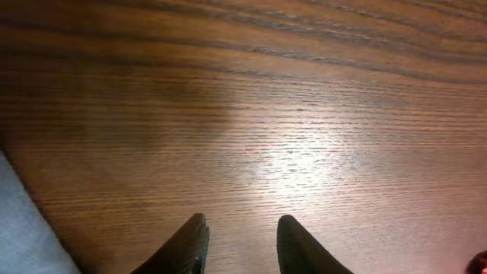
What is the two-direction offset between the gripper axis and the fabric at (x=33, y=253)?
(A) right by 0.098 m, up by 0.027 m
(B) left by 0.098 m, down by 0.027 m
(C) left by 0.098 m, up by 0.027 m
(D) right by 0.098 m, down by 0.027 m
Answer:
(B) left by 0.098 m, down by 0.027 m
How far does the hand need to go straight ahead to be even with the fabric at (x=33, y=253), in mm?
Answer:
9 mm.
